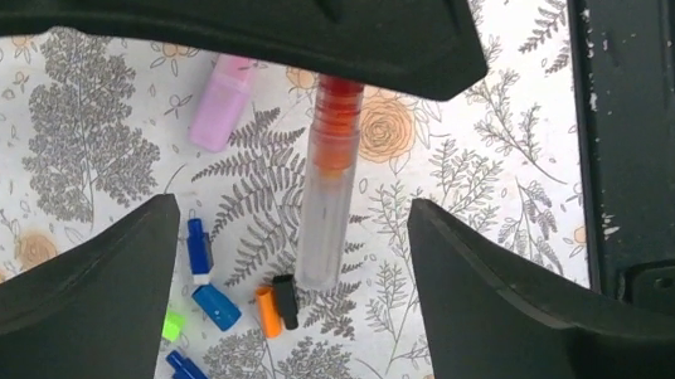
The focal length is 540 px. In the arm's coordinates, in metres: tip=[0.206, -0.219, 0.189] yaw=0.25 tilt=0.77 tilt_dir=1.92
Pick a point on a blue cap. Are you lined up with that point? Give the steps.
Blue cap: at (213, 302)
Spot straight below the gripper: (327, 137)
Error right in the picture ≈ -0.070 m
Error up in the picture ≈ -0.105 m
Picture right, in the arm's axes = (cos(yaw), sin(yaw)) = (cos(0.25), sin(0.25)) = (0.969, 0.247)
Picture up, in the arm's axes = (-sin(yaw), cos(yaw)) = (-0.247, 0.969)
Move = error right * picture right + error up * picture up = -0.070 * (0.969, 0.247) + (-0.105) * (-0.247, 0.969) = (-0.042, -0.119) m
Target = tip + move = (0.206, -0.219) + (-0.042, -0.119) = (0.164, -0.338) m
Length of the move = sqrt((-0.042)^2 + (-0.119)^2) = 0.126 m
Lined up (within 0.02 m)? 0.126 >= 0.02, so no
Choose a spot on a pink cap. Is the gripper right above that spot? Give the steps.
Pink cap: at (228, 88)
Spot straight below the gripper: (327, 137)
Error right in the picture ≈ -0.056 m
Error up in the picture ≈ 0.029 m
Picture right, in the arm's axes = (cos(yaw), sin(yaw)) = (cos(0.25), sin(0.25)) = (0.969, 0.247)
Picture up, in the arm's axes = (-sin(yaw), cos(yaw)) = (-0.247, 0.969)
Move = error right * picture right + error up * picture up = -0.056 * (0.969, 0.247) + 0.029 * (-0.247, 0.969) = (-0.061, 0.014) m
Target = tip + move = (0.206, -0.219) + (-0.061, 0.014) = (0.145, -0.205) m
Length of the move = sqrt((-0.061)^2 + 0.014^2) = 0.063 m
Lined up (within 0.02 m)? 0.063 >= 0.02, so no
